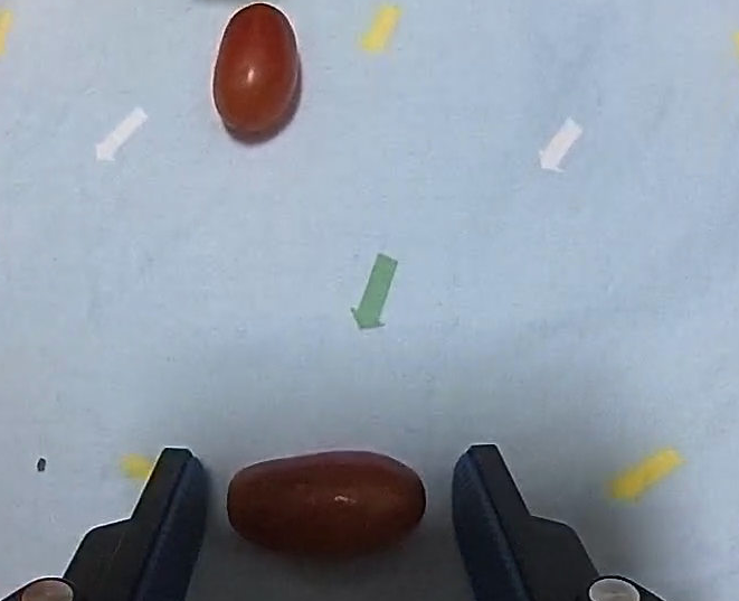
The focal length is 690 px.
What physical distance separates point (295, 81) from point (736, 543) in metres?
0.130

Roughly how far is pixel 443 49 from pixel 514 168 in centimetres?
3.3

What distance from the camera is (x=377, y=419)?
0.127 meters

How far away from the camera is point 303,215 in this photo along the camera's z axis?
13.8cm

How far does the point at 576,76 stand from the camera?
150 mm

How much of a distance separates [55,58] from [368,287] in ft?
0.310

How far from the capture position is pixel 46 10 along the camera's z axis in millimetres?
152

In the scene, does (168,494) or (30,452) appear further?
(30,452)

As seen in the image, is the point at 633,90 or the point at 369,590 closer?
the point at 369,590

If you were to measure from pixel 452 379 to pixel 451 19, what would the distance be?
0.277 feet

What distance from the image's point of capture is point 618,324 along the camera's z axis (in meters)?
0.133

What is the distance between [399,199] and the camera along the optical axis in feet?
0.460

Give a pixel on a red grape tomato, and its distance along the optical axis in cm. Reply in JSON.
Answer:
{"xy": [328, 503], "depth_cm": 11.0}

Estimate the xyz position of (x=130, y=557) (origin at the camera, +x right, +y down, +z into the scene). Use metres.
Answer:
(-0.032, 0.036, 0.086)

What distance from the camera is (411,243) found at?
0.137 metres

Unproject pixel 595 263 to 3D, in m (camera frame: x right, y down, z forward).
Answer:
(0.046, -0.007, 0.137)

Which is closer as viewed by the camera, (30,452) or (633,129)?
(30,452)

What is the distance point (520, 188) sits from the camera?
5.56 inches
